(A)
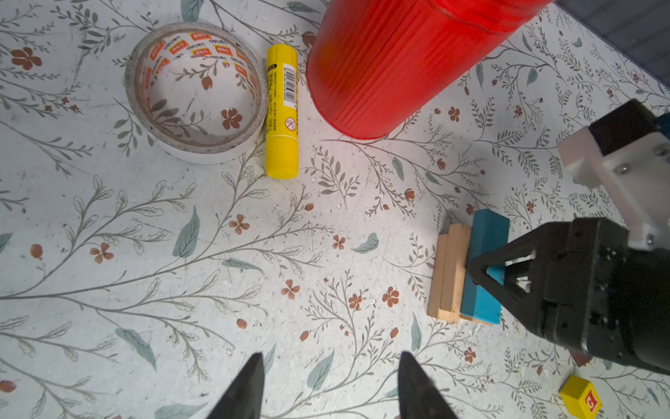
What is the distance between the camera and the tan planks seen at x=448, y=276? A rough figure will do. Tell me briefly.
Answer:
Close to 25cm.
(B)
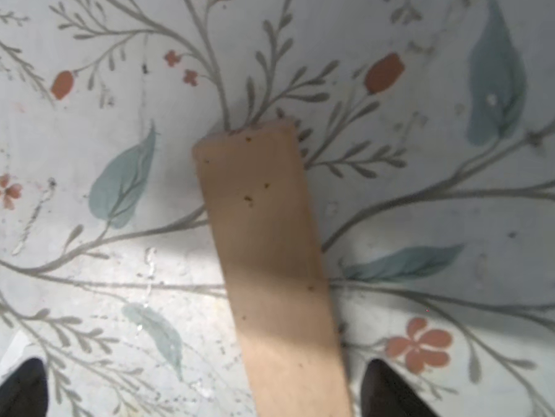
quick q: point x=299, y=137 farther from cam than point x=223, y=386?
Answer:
Nope.
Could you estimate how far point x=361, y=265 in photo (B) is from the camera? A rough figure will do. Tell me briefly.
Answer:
Somewhere near 12cm.
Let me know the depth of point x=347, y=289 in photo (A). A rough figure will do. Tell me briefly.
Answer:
24cm from the camera.
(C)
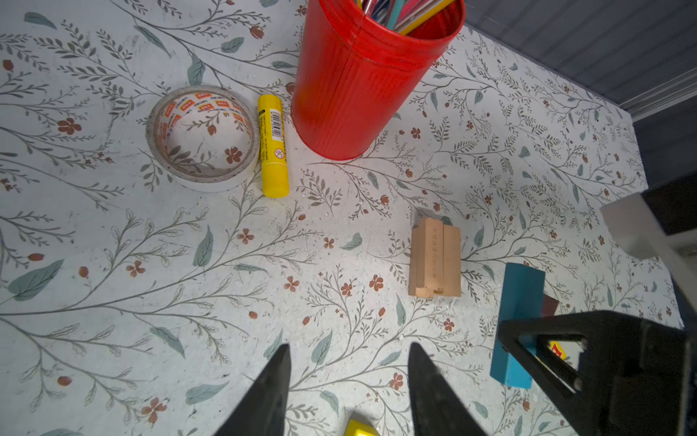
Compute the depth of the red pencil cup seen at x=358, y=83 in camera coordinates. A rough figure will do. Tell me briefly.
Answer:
18cm from the camera.
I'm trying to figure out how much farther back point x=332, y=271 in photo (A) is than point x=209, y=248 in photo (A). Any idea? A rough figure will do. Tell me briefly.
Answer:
Around 3cm deeper.
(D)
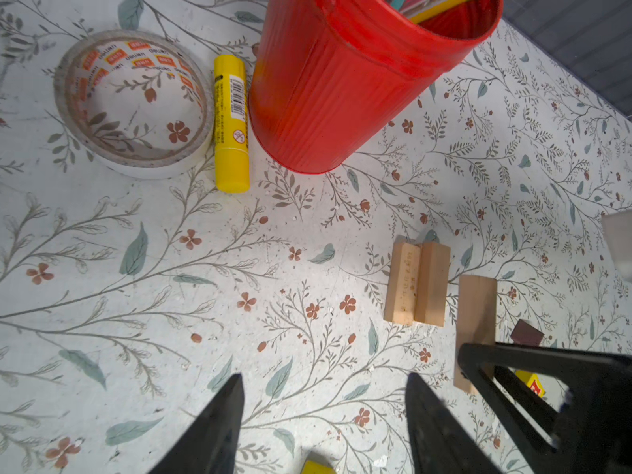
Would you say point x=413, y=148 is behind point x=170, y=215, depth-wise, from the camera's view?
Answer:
Yep.
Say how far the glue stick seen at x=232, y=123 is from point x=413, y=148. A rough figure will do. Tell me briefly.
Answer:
Around 20cm, point to point.
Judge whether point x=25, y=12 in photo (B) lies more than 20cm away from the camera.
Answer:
Nope.
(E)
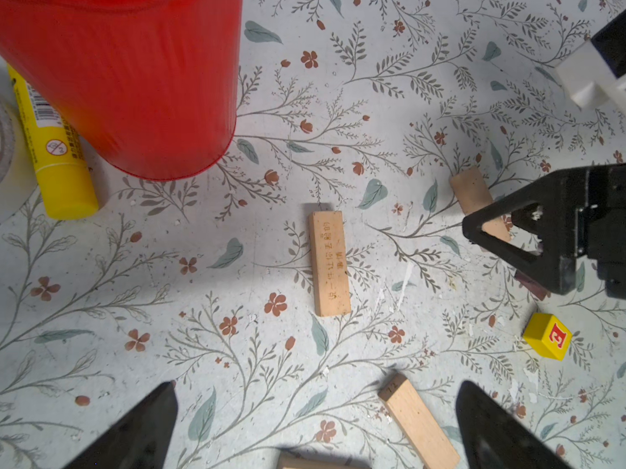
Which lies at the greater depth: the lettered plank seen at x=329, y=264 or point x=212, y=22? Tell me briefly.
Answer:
Farther: the lettered plank seen at x=329, y=264
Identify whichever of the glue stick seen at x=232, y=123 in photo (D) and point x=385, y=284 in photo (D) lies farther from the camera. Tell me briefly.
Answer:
Point x=385, y=284 in photo (D) is further away.
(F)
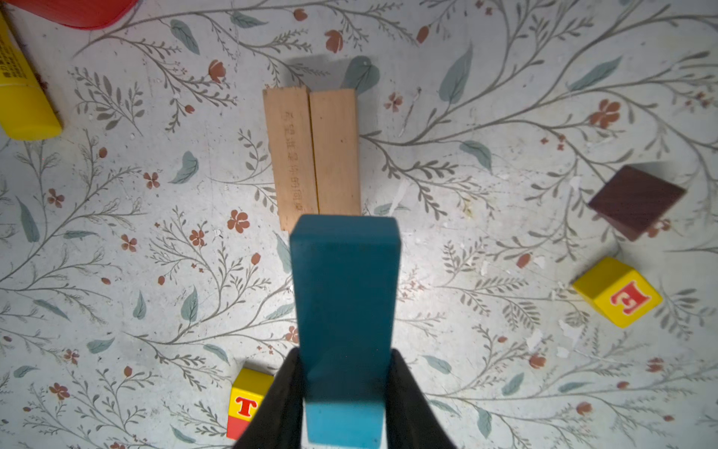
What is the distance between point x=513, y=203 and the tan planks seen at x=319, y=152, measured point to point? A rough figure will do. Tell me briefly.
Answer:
It's about 13cm.
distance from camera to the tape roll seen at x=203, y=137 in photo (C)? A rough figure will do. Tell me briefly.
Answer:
I'd say 25cm.
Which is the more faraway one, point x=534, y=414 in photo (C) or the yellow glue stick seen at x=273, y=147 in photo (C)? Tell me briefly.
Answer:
That's point x=534, y=414 in photo (C).
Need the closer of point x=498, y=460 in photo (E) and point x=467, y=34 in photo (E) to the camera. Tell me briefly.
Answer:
Point x=498, y=460 in photo (E) is nearer.
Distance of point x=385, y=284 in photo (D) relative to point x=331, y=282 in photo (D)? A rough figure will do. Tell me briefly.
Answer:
It's about 6cm.
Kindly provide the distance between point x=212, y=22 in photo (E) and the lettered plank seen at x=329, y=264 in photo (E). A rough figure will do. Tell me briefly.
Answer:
15cm
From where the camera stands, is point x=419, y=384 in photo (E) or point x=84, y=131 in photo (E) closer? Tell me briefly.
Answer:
Point x=84, y=131 in photo (E).
